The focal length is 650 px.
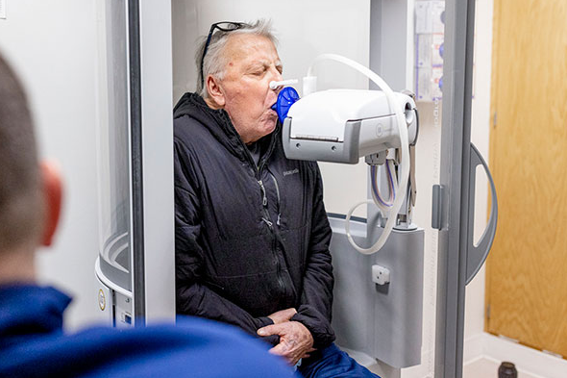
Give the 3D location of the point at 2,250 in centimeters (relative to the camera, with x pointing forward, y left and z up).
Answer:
(42, 18, -4)

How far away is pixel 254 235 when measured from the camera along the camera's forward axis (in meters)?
1.48

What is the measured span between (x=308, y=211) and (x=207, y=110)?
0.37 m

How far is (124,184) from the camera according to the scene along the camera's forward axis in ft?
4.27

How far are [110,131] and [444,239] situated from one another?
35.2 inches

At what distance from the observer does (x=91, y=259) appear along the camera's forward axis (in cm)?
153

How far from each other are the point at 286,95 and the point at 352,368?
705mm

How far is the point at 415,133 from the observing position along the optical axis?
5.04 feet

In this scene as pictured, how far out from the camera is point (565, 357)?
3.01m

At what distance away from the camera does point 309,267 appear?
1631 millimetres

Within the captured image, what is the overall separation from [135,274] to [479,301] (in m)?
2.40

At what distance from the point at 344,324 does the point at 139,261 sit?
0.69 meters

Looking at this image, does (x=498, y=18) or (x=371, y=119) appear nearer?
(x=371, y=119)

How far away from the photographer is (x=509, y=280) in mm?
3176

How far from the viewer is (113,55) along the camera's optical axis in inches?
50.3

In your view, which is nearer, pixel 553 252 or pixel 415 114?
pixel 415 114

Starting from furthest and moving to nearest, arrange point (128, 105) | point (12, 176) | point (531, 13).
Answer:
point (531, 13) > point (128, 105) > point (12, 176)

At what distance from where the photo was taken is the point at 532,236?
9.98 feet

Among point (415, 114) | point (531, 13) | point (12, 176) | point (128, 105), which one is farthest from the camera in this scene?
point (531, 13)

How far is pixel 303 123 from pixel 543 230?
2.04 meters

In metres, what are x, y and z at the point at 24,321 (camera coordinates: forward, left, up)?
(0.41, 0.16, -0.08)

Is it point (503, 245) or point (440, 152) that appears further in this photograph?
point (503, 245)

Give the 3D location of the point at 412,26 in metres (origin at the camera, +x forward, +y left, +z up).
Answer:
(1.69, -0.34, 0.43)
